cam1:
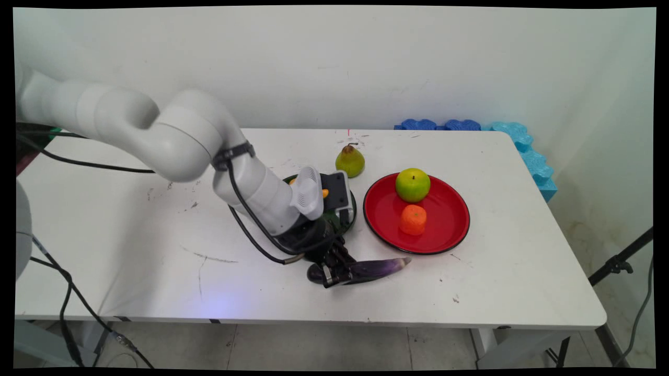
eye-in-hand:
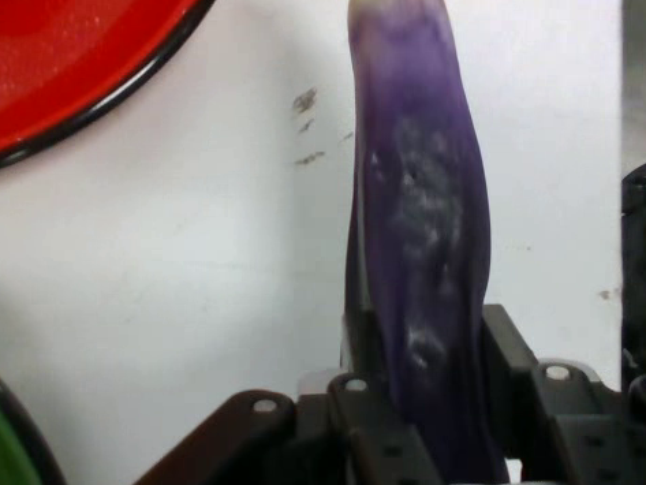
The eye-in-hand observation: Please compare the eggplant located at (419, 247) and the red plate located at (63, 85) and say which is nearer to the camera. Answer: eggplant
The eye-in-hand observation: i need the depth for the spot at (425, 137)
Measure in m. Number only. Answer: 0.177
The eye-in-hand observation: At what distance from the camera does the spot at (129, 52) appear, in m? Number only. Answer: 0.251
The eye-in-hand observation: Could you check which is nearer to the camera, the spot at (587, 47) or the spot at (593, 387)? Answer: spot at (593, 387)
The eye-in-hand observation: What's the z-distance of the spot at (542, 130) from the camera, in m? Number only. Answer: 0.278
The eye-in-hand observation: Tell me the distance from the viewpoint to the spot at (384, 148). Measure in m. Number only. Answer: 0.177
